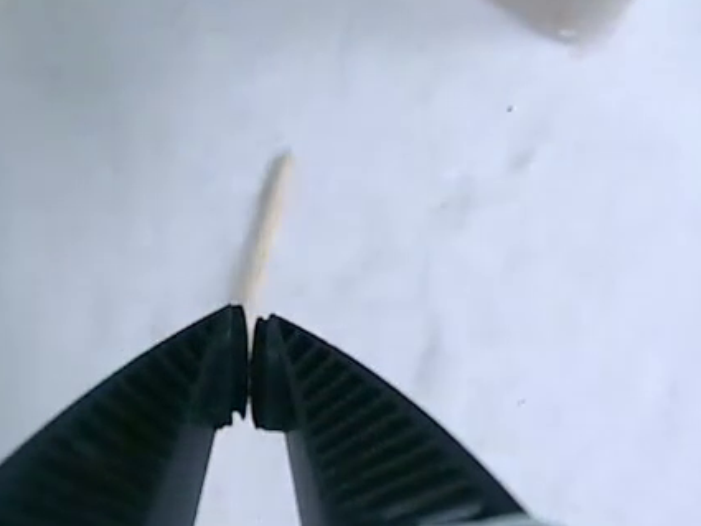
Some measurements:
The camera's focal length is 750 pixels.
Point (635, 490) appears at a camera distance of 263 millimeters.
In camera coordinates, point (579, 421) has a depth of 261 millimeters.
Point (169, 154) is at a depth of 245 millimeters.
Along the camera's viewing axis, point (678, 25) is 276 millimeters out.
